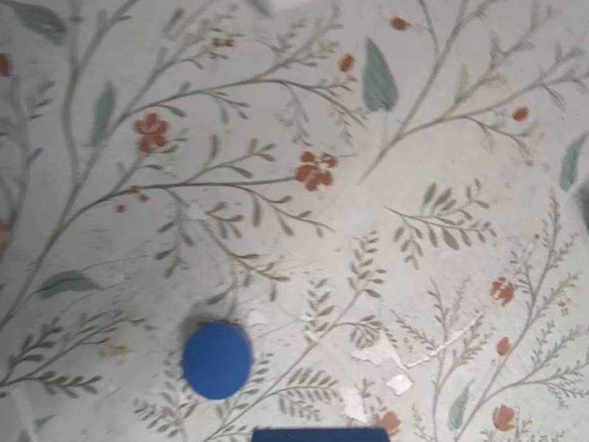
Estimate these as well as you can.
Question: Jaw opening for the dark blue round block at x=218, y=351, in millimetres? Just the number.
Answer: 29

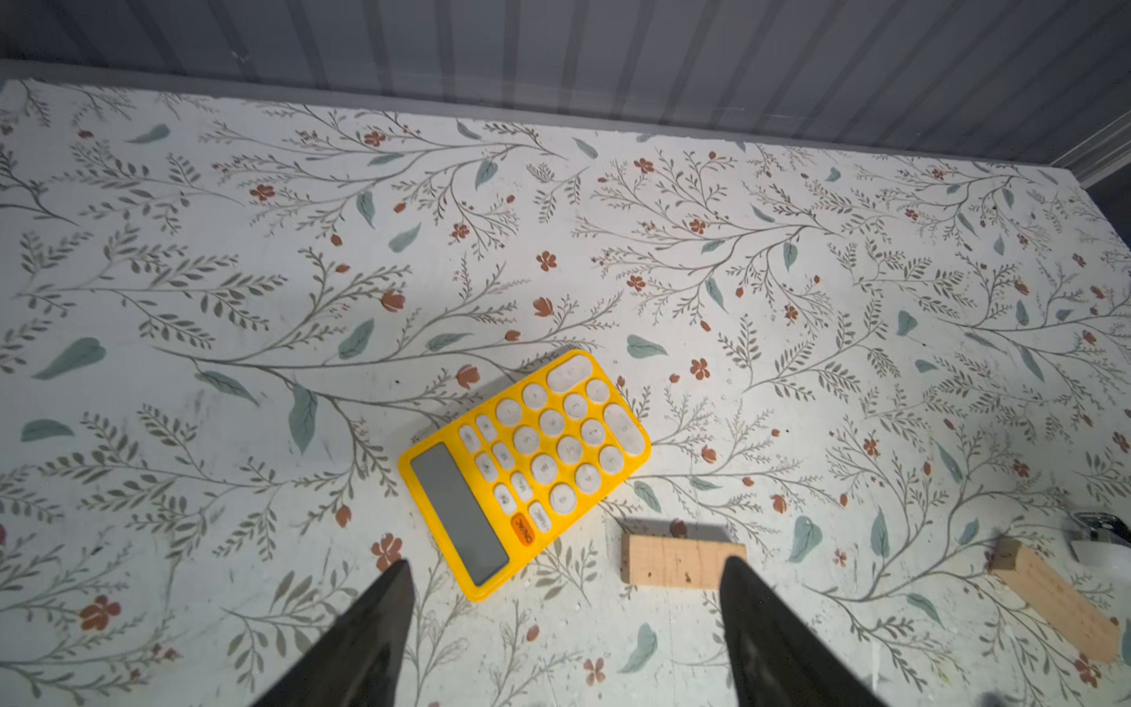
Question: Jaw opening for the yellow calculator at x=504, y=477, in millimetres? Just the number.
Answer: 86

